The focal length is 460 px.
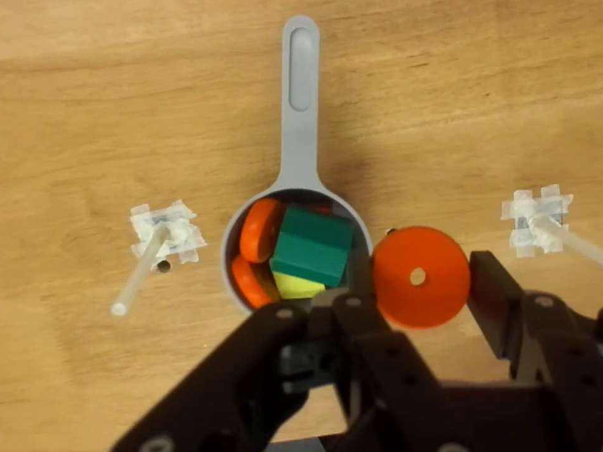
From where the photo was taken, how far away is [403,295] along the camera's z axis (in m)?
0.160

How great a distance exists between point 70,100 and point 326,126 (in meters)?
0.162

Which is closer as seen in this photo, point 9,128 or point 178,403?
point 178,403

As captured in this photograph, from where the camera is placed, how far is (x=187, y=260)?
12.72 inches

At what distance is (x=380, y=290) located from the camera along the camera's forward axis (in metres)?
0.161

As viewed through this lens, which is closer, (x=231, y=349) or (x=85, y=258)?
(x=231, y=349)

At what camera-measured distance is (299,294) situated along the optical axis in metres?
0.279

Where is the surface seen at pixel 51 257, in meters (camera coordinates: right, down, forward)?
(-0.169, 0.022, 0.327)

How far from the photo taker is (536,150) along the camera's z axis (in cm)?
29.5

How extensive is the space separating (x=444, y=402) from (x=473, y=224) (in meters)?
0.252

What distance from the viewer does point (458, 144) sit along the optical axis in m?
0.296

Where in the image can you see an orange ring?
(428, 297)

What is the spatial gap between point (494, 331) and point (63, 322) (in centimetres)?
30.5

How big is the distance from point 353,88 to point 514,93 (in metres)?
0.104

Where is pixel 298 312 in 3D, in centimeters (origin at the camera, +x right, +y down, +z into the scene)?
(-0.1, 2.2, 12.0)

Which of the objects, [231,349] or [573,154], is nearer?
[231,349]

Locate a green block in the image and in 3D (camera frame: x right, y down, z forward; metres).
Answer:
(313, 245), at (0.006, 0.010, 0.240)

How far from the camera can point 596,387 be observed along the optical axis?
82 millimetres

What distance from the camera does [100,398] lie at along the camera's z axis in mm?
353
